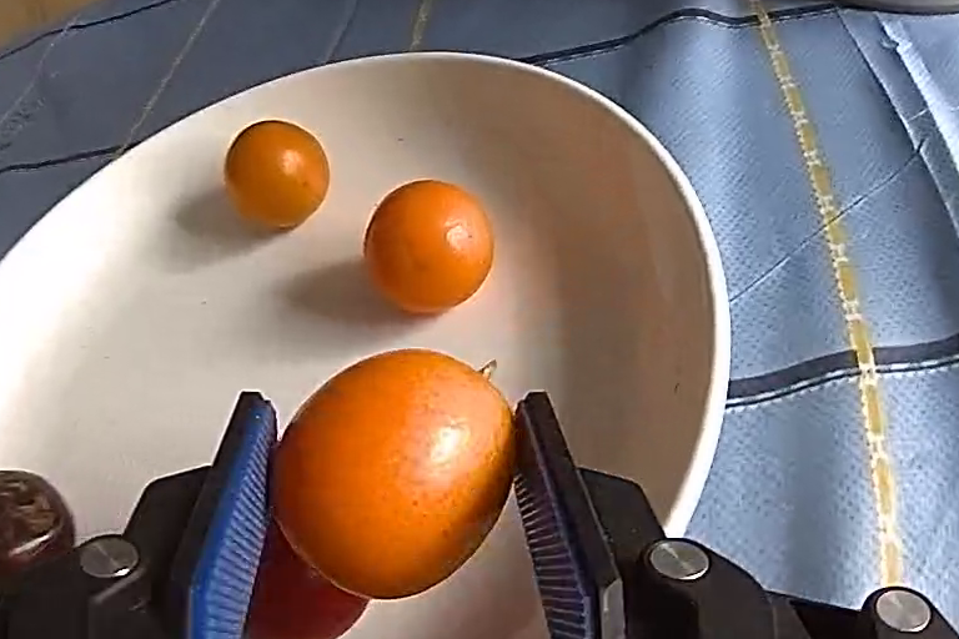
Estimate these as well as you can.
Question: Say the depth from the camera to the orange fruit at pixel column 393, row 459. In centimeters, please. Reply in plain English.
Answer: The range from the camera to the orange fruit at pixel column 393, row 459 is 10.5 cm.

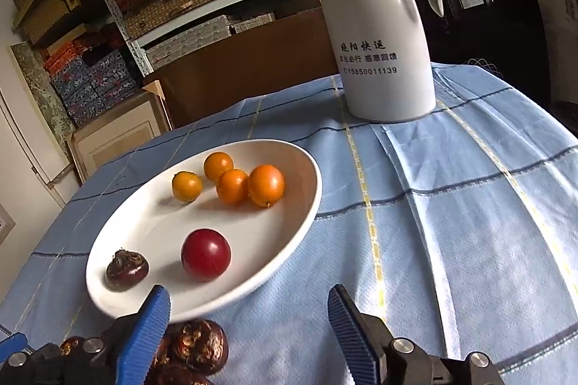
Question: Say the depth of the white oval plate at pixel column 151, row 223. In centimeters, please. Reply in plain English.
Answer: The range from the camera to the white oval plate at pixel column 151, row 223 is 34.3 cm.

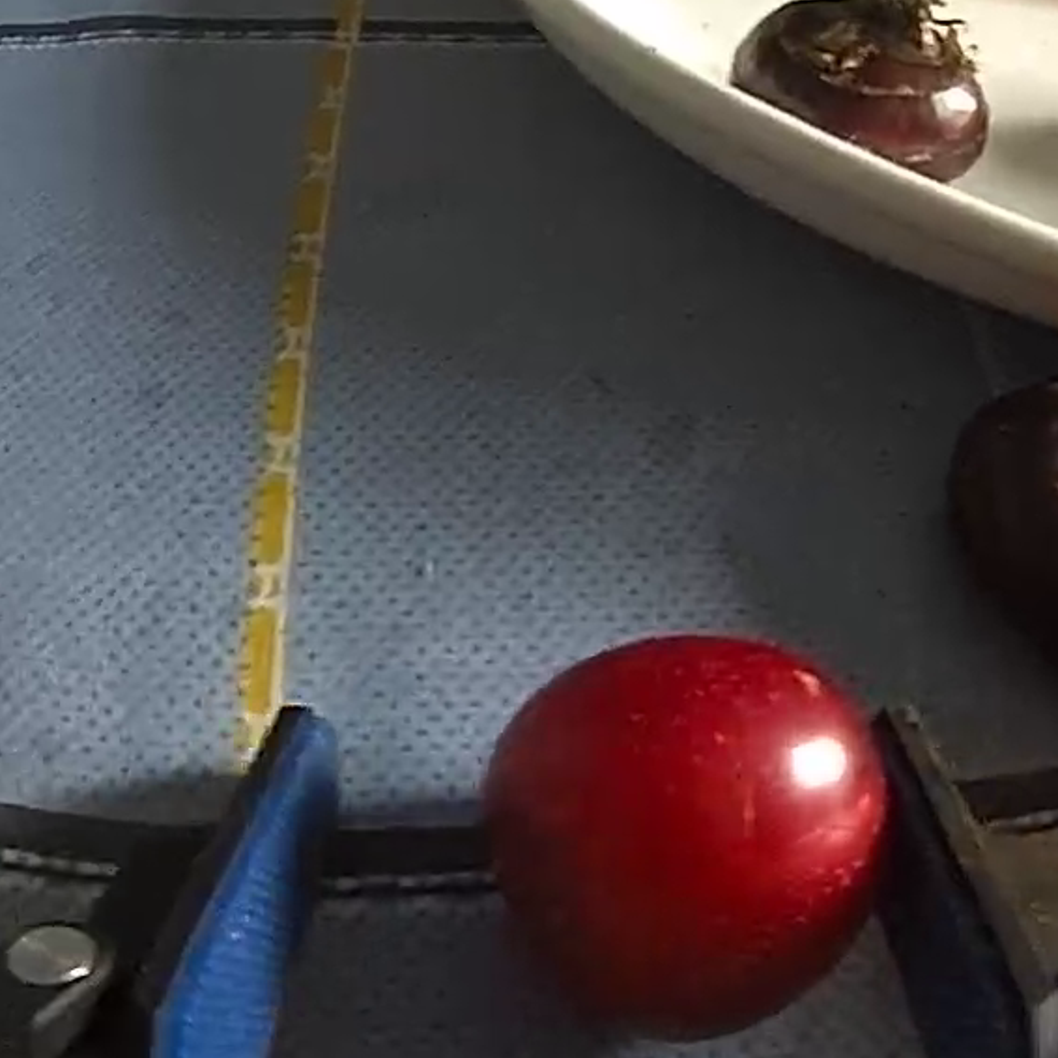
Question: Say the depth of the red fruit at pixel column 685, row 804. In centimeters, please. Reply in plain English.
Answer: The range from the camera to the red fruit at pixel column 685, row 804 is 9.2 cm.

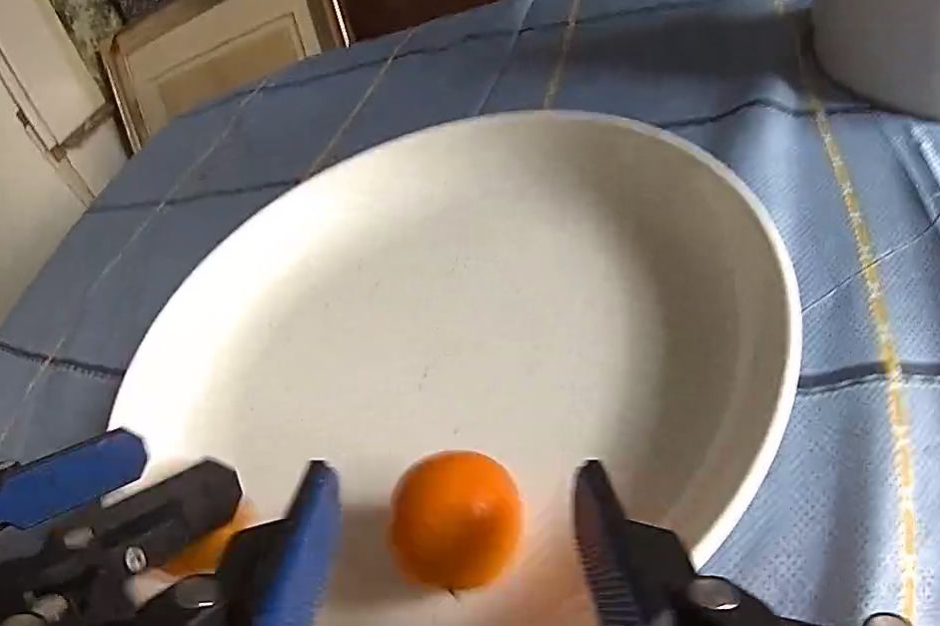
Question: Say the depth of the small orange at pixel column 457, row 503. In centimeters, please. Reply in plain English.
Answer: The range from the camera to the small orange at pixel column 457, row 503 is 14.9 cm.

